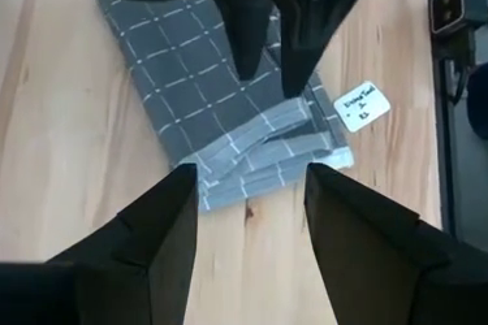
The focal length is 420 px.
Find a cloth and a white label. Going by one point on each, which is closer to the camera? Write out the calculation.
Cloth: pixel (230, 128), depth ≈ 35.1 cm
White label: pixel (361, 105), depth ≈ 41.1 cm
Comparison: 35.1 < 41.1
Closer: cloth
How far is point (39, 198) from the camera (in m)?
0.359
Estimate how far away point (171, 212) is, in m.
0.076
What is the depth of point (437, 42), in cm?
42.9
